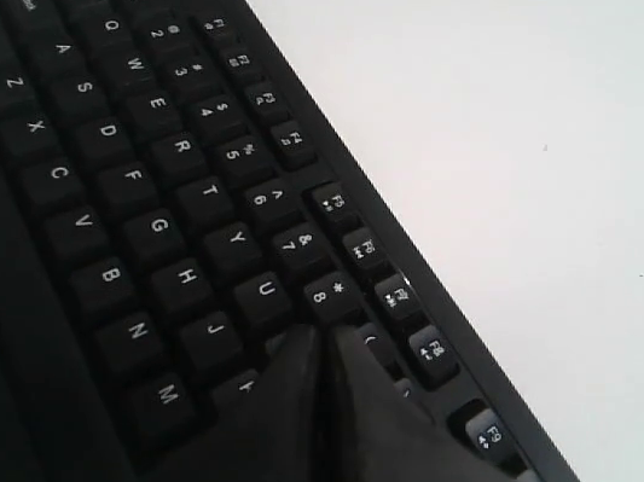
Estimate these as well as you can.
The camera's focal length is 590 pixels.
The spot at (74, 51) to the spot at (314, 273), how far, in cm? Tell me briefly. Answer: About 11.2 cm apart.
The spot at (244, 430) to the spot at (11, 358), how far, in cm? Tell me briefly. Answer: About 10.5 cm apart.
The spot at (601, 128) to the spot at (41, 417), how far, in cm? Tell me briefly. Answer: About 26.5 cm apart.
